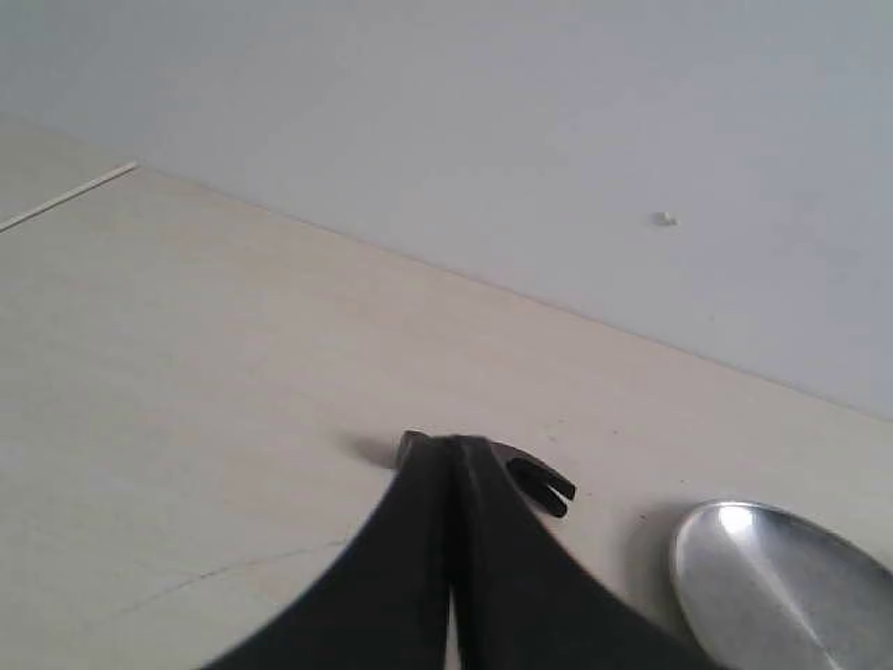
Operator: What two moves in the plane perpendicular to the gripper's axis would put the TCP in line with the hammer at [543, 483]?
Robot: Shift 0.061 metres to the right and 0.187 metres down.
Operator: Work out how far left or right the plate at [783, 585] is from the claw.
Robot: 0.205 metres to the right, more or less.
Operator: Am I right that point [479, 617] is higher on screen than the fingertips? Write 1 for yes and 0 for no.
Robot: 0.
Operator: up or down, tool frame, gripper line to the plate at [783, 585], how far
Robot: Nudge it 0.237 metres down.
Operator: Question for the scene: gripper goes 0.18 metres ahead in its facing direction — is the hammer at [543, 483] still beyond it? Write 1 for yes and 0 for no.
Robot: 1
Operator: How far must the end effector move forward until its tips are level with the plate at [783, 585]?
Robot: The plate at [783, 585]: 0.235 metres.
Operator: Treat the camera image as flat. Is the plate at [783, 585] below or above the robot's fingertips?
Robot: The plate at [783, 585] appears below the robot's fingertips in the camera image.
